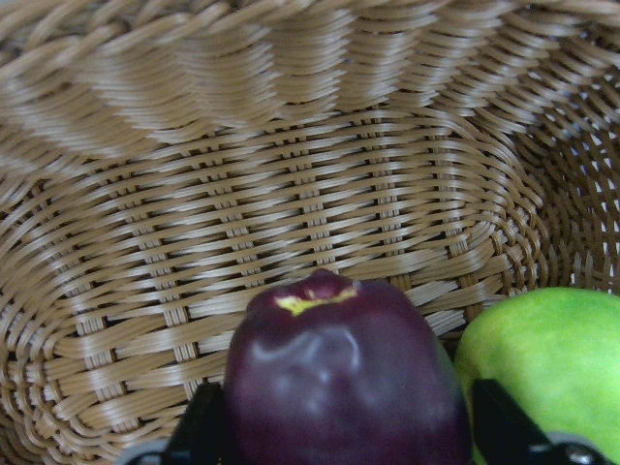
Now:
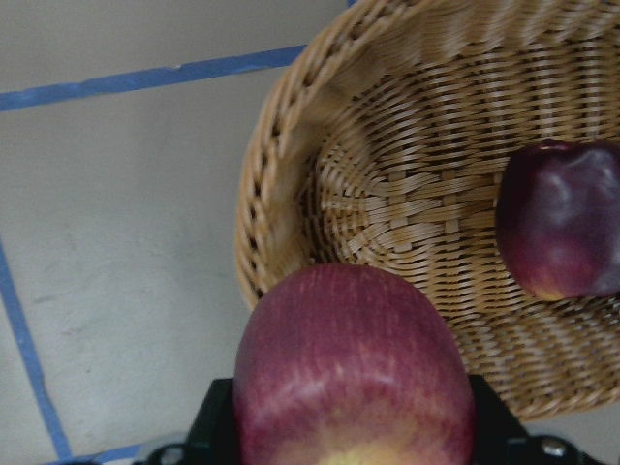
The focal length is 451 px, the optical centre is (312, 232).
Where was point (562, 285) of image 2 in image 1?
out of view
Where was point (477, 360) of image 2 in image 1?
out of view
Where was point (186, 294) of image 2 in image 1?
out of view
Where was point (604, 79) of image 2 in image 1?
[402, 163]
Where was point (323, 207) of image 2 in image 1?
out of view
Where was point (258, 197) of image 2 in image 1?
out of view
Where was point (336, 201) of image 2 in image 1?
[3, 370]
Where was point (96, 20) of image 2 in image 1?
out of view
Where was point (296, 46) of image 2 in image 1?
out of view
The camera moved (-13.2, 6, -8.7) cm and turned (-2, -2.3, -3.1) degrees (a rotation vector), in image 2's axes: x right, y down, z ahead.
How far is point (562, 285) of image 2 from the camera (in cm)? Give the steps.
In image 1: out of view, so can't triangulate
Estimated depth ≈ 22.8 cm
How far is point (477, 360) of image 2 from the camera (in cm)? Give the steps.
In image 1: out of view, so can't triangulate
Estimated depth ≈ 27.6 cm
